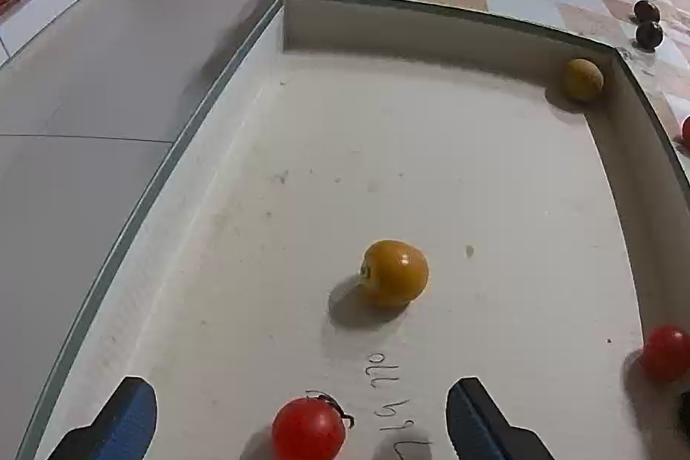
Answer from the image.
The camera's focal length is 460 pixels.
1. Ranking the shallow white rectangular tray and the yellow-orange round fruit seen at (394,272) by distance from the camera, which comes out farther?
The shallow white rectangular tray is deeper.
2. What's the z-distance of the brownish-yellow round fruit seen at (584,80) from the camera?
The camera is 207 millimeters from the brownish-yellow round fruit seen at (584,80).
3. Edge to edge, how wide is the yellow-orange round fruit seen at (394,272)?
Best guess: 22 millimeters.
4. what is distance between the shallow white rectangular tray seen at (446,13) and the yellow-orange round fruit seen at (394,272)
Somewhere around 179 millimeters.
